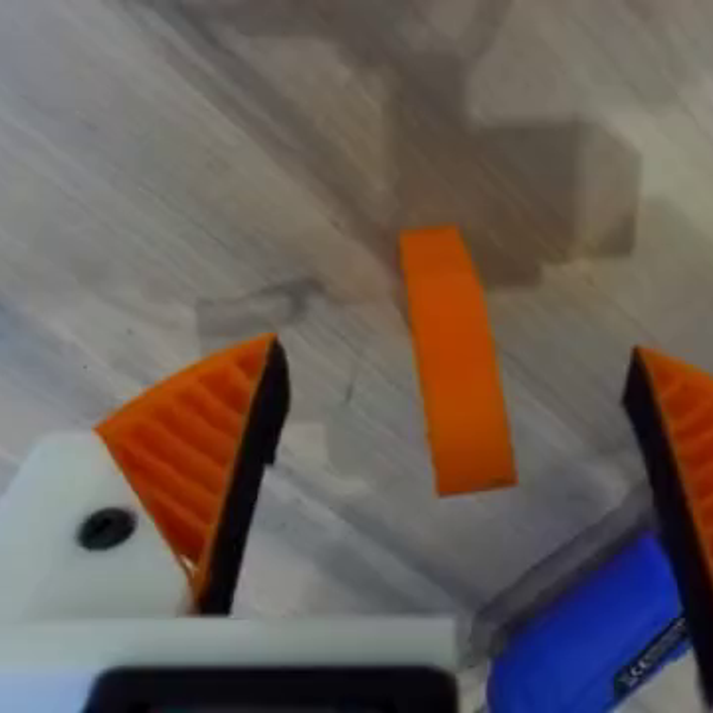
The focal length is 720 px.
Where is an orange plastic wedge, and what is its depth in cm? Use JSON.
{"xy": [464, 405], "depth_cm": 17.3}
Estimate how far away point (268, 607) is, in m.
0.291
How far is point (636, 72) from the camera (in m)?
0.228
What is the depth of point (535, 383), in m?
0.266
